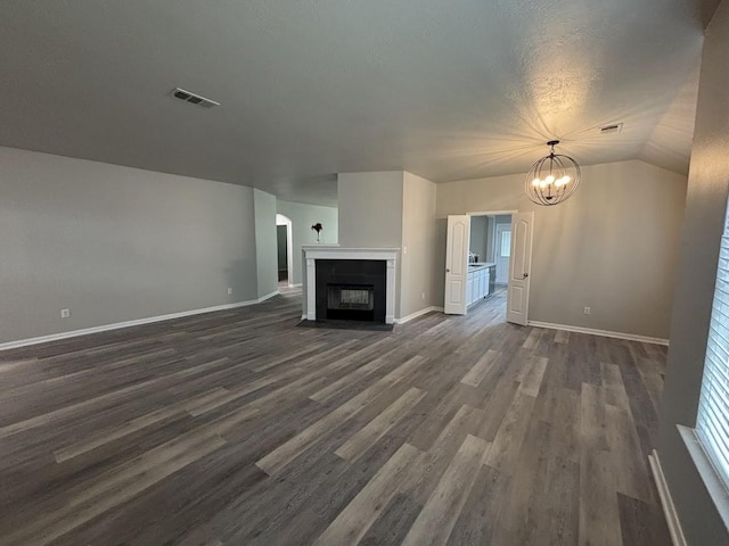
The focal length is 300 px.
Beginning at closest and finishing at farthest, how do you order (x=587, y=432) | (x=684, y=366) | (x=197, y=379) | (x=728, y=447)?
(x=728, y=447) → (x=684, y=366) → (x=587, y=432) → (x=197, y=379)

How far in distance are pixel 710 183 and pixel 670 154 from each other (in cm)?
317

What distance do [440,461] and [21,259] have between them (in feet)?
19.3

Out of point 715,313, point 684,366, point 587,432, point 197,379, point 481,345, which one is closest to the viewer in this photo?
point 715,313

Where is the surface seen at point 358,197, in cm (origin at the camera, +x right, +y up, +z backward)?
(-11, 139, -550)

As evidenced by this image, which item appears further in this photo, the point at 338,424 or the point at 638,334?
the point at 638,334

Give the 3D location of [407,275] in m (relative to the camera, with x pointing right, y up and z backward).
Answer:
(0.80, -0.05, -5.65)

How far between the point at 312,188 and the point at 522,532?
264 inches

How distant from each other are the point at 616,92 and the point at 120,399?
16.9ft

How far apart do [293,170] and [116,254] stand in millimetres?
3277

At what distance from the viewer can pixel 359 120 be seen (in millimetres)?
3088

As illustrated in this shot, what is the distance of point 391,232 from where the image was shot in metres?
5.42

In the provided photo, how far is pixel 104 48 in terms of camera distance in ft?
6.42

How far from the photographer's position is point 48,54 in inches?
79.6

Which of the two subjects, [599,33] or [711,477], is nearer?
[711,477]

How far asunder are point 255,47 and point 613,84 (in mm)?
2688

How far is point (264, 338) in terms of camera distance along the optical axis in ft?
15.2

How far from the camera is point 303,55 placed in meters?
2.03

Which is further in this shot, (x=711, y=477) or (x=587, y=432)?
(x=587, y=432)

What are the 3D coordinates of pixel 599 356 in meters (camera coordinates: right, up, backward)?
(3.15, -1.12, -4.02)

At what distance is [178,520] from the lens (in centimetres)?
160

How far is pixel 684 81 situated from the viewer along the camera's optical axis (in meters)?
2.27

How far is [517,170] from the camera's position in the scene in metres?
5.18
